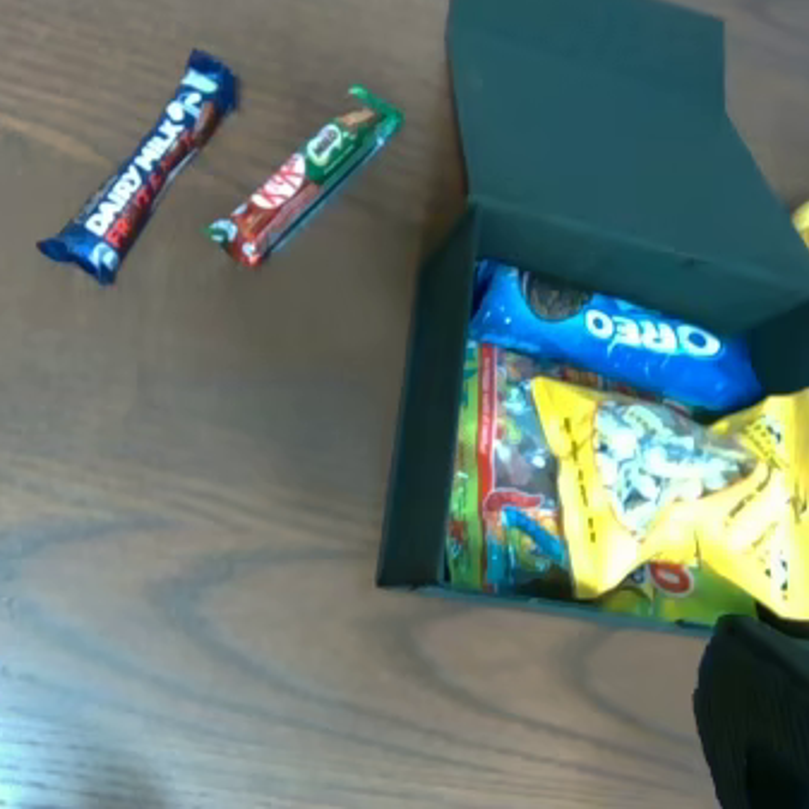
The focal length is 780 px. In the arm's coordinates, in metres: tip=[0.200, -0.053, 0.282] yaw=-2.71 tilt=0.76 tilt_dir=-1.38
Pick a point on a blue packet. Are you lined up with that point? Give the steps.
Blue packet: pixel (560, 325)
Where the gripper would land if lowered straight down: (190, 613)
Offset right in the picture ≈ 0.177 m
Offset up in the picture ≈ 0.144 m
Picture right, in the arm's axes = (cos(yaw), sin(yaw)) = (cos(-2.71), sin(-2.71)) = (-0.908, -0.418)
Picture up, in the arm's axes = (-sin(yaw), cos(yaw)) = (0.418, -0.908)
Move = offset right × picture right + offset up × picture up = 0.177 × (-0.908, -0.418) + 0.144 × (0.418, -0.908) = (-0.101, -0.205) m
New position = tip + move = (0.200, -0.053) + (-0.101, -0.205) = (0.099, -0.258) m
Distance to move = √((-0.101)² + (-0.205)²) = 0.229 m
Lined up (within 0.02 m)? 0.229 ≥ 0.02, so no
